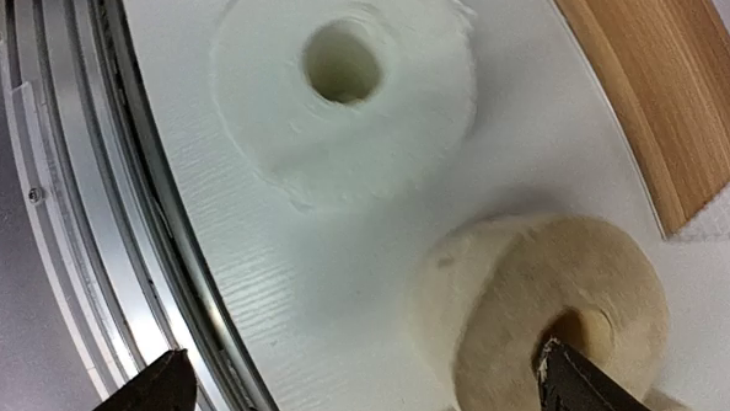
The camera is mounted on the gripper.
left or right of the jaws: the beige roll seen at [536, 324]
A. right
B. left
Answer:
A
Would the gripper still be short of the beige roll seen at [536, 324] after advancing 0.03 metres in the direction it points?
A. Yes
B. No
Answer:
A
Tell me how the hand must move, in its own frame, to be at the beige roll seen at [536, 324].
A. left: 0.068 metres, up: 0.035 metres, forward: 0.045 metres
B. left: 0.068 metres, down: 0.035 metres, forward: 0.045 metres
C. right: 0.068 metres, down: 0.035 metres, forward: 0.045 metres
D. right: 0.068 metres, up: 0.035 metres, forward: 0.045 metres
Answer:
C
